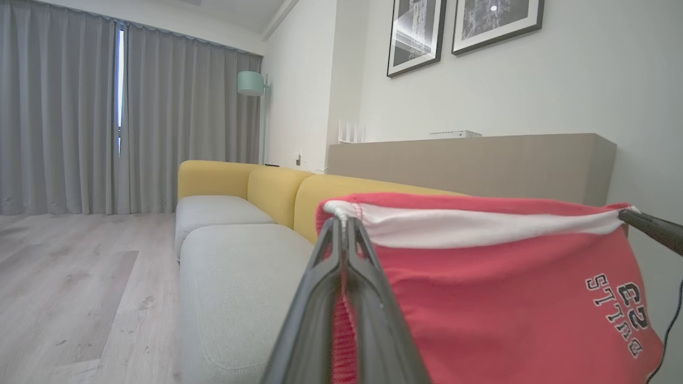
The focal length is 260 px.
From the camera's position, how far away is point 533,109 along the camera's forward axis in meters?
1.066

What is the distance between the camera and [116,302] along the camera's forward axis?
1.193m

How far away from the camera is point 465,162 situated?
103.7 centimetres

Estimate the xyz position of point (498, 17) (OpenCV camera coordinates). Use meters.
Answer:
(0.697, -0.778, 1.172)

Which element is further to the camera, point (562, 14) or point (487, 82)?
point (487, 82)

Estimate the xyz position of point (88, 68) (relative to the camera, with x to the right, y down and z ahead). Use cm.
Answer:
(-255.7, -125.2, 259.8)

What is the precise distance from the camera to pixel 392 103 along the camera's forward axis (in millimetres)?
1783

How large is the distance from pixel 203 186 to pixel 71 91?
169.9cm

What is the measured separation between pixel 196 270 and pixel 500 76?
4.871 ft

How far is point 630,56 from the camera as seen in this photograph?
2.679 ft

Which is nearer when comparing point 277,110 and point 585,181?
point 585,181

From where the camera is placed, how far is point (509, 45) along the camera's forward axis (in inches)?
45.50

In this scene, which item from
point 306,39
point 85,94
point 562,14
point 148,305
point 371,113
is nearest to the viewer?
point 562,14

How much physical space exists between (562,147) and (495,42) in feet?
2.322

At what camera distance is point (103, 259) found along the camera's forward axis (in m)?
1.644

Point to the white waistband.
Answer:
[472, 228]

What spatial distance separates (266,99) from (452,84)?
2470mm

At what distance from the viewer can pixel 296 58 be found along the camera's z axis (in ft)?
8.157
